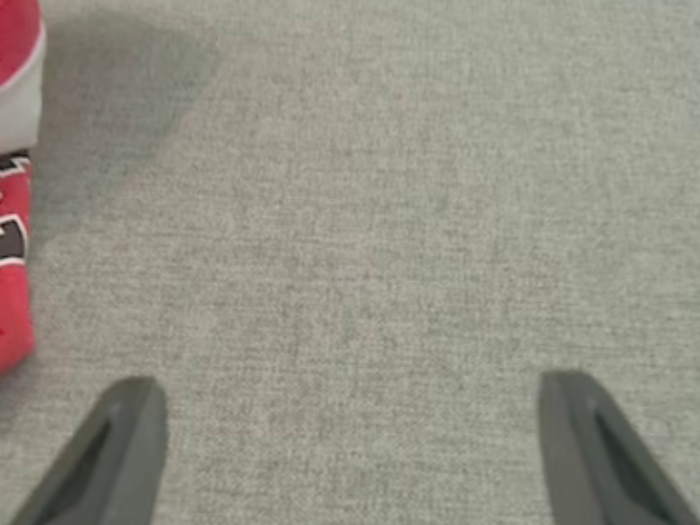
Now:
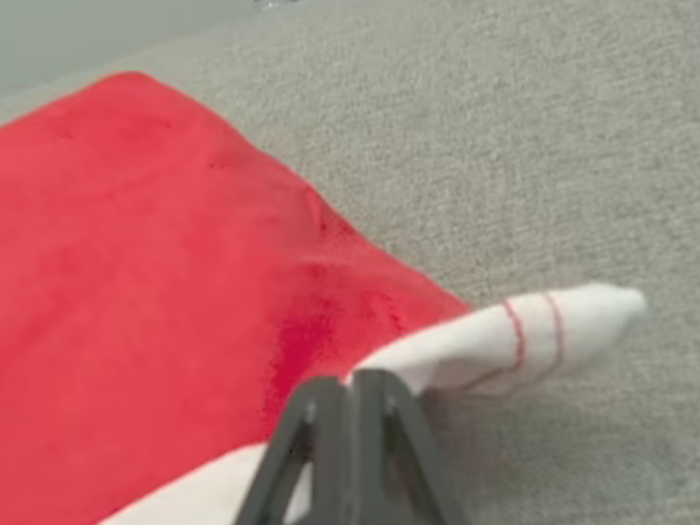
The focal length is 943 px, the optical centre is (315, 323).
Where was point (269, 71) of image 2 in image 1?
out of view
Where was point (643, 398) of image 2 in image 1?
[242, 182]
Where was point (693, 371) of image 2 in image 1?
[279, 175]
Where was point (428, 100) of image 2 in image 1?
out of view
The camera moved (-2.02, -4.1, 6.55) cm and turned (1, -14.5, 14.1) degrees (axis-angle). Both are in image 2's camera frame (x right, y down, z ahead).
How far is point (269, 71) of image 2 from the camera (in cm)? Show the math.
In image 1: out of view, so can't triangulate
Estimated depth ≈ 27.5 cm
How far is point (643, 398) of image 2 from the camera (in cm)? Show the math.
In image 1: (242, 182)
Lens distortion: small
With the camera's turn undone = (242, 182) rotated by (-1, 14.5, -14.1) degrees = (449, 190)
Shift in y = 190 - 398 = -208 px
Pixels from centre = 190 - 323 = -133 px
Depth = (focal length * move down - pixels from centre * move ahead) / shift = (943 * (-4.1) - (-133) * 6.55) / (-208) = (-3866.3 - (-871.15)) / (-208) = -2995.15 / (-208) = 14.4 cm
